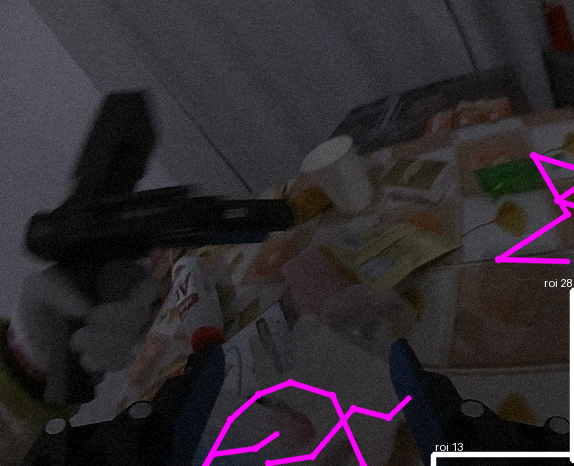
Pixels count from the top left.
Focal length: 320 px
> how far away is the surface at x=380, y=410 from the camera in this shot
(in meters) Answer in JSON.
{"answer_m": 0.168}
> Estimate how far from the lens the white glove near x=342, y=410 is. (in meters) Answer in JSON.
{"answer_m": 0.174}
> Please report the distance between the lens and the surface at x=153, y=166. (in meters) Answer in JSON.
{"answer_m": 1.211}
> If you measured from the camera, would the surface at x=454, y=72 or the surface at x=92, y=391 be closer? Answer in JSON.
{"answer": "surface at x=92, y=391"}
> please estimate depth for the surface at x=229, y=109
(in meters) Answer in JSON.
{"answer_m": 1.260}
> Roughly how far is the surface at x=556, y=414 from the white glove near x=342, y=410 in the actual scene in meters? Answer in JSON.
{"answer_m": 0.141}
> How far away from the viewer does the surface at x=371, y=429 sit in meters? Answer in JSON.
{"answer_m": 0.162}
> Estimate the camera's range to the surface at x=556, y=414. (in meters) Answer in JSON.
{"answer_m": 0.115}
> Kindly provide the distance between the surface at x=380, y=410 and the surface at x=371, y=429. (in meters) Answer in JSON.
{"answer_m": 0.014}
